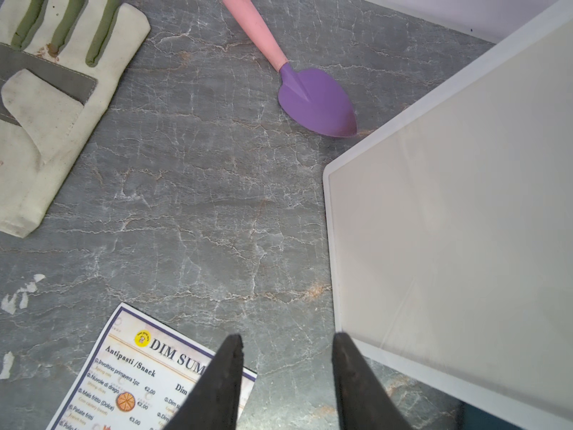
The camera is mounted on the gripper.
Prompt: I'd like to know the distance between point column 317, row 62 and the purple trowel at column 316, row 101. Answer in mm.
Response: approx. 58 mm

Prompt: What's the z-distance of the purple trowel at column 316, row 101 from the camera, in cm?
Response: approx. 27.8 cm

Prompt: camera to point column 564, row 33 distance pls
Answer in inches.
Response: approx. 4.0 in

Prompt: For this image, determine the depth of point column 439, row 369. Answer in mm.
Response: approx. 146 mm

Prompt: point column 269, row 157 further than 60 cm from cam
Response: no

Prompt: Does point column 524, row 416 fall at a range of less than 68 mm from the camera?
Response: no

